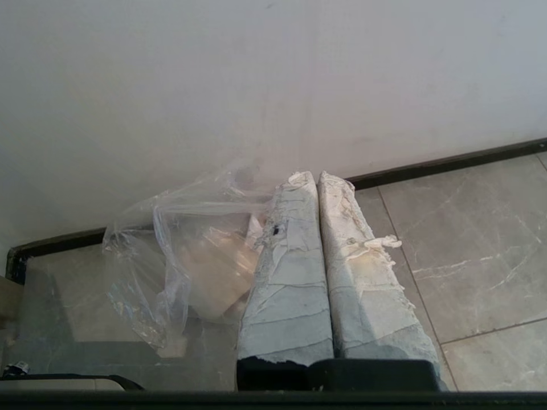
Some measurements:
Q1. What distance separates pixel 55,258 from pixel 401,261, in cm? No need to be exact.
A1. I get 74 centimetres.

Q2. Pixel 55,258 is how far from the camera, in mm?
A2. The camera is 813 millimetres from pixel 55,258.

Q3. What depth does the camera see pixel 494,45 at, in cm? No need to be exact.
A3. That's 58 centimetres.

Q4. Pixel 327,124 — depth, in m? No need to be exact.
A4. Estimated at 0.66 metres.

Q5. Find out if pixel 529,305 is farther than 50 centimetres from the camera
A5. yes

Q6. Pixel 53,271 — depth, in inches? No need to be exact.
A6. 31 inches.

